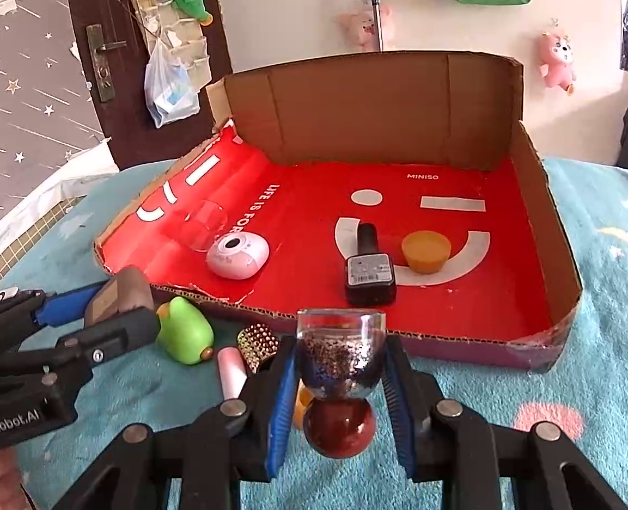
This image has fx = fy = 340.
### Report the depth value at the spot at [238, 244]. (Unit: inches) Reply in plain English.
10.6 in or so.

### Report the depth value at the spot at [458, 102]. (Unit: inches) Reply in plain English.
11.9 in or so.

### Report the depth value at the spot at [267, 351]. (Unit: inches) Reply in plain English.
7.5 in or so.

